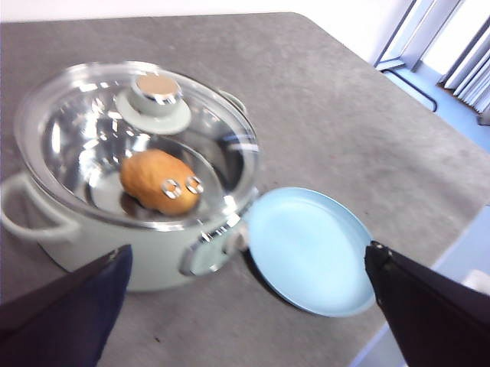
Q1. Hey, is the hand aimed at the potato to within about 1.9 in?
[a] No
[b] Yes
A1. [a]

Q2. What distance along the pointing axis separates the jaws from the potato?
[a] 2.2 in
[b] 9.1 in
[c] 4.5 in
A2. [b]

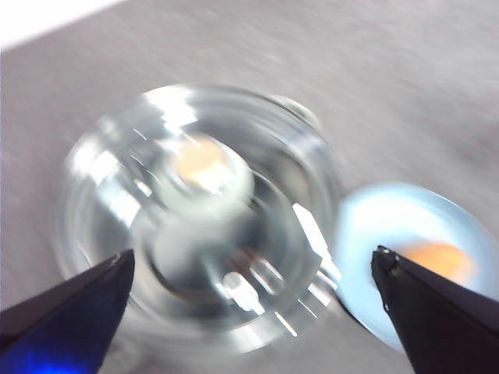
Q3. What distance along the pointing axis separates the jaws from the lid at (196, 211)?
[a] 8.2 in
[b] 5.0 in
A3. [b]

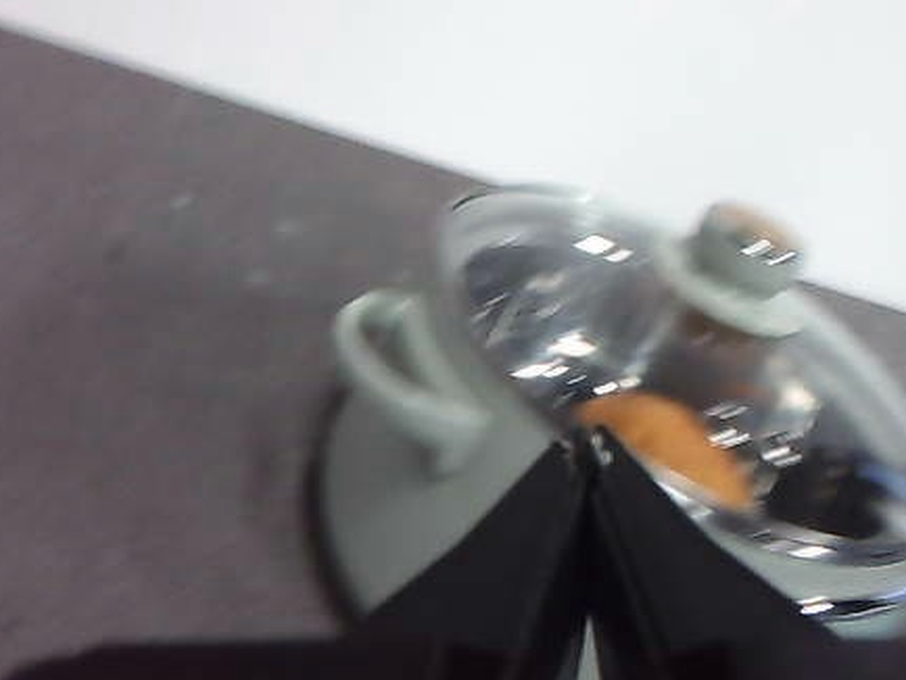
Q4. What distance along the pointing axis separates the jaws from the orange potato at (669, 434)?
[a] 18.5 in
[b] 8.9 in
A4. [b]

